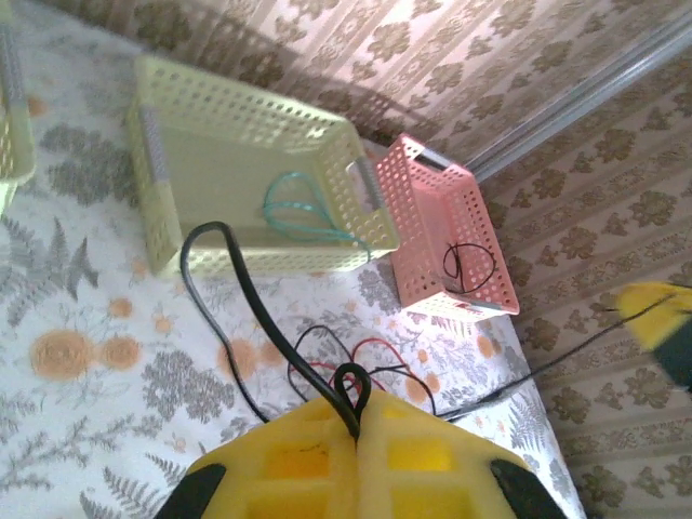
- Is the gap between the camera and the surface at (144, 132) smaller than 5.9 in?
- No
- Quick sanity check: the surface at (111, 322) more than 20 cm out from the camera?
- Yes
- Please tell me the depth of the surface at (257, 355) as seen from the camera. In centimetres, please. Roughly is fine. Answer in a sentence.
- The camera is separated from the surface at (257, 355) by 43 cm.
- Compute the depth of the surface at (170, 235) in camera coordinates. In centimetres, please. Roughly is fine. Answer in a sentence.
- The estimated depth of the surface at (170, 235) from the camera is 33 cm.
